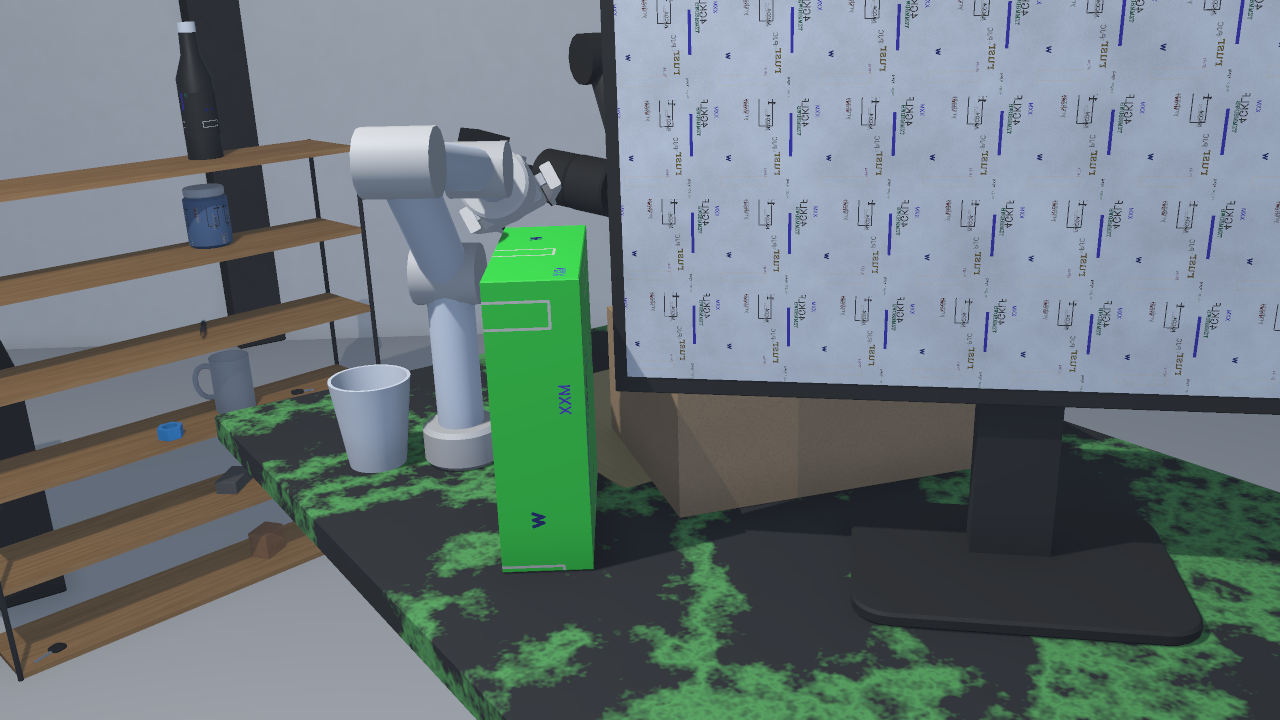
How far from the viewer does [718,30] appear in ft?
2.307

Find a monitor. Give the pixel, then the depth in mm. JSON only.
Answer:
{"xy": [958, 256], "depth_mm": 721}

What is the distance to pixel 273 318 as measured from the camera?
211.3 cm

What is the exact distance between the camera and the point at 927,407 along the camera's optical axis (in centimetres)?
92.0

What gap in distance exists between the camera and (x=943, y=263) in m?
0.724

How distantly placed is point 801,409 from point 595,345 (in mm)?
463

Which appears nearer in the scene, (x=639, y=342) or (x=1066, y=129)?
(x=1066, y=129)

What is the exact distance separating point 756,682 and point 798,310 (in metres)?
0.244

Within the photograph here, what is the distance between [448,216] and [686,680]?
0.407 metres

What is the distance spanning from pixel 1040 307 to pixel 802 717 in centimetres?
30.2

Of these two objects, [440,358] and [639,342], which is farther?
[440,358]

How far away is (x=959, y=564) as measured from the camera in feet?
2.562

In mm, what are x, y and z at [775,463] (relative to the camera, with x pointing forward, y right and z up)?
(893, 108, -83)

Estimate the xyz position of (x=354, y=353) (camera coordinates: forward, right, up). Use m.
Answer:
(3.431, -0.876, 0.020)

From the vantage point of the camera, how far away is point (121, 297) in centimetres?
353.2

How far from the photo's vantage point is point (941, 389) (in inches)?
29.62

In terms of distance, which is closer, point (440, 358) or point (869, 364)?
point (869, 364)

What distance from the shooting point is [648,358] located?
2.569ft
